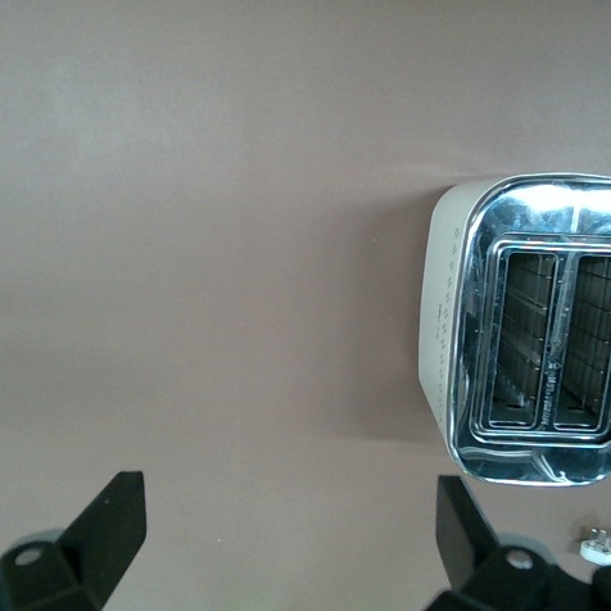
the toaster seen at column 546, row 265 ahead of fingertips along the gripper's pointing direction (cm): 22.8
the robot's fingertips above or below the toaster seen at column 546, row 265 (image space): below
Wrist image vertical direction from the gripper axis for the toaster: up
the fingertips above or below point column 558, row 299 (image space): below
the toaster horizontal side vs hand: right
